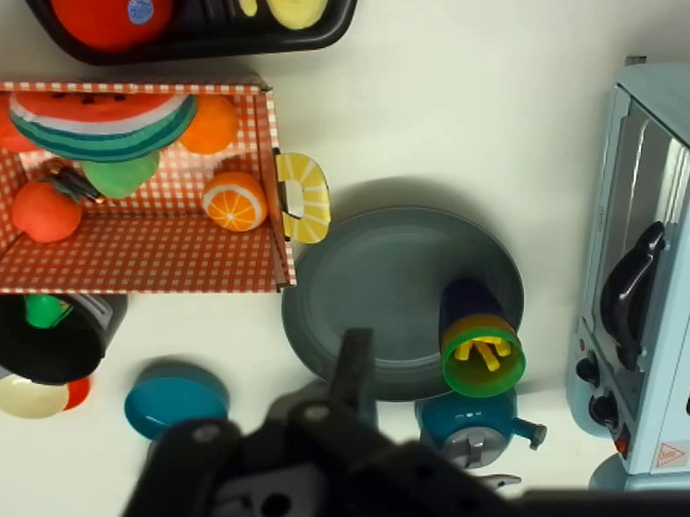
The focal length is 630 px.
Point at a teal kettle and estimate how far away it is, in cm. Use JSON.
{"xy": [467, 422], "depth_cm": 68.3}
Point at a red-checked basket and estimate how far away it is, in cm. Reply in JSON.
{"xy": [125, 255], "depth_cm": 56.2}
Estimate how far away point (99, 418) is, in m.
0.75
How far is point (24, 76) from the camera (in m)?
0.49
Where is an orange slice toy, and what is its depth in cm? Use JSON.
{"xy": [235, 202], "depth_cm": 55.7}
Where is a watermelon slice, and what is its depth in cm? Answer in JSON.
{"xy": [104, 135], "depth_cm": 46.8}
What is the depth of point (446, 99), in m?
0.57
